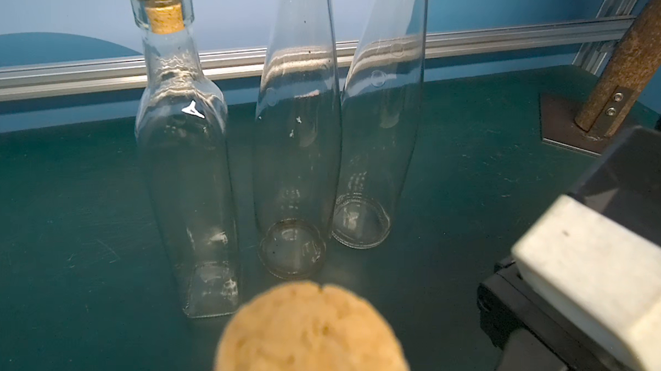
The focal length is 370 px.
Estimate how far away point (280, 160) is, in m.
0.27
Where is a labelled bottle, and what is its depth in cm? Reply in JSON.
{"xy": [183, 112], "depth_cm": 20.5}
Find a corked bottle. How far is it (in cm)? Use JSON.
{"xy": [296, 116], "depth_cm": 24.9}
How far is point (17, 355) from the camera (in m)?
0.29
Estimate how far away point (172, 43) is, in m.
0.20
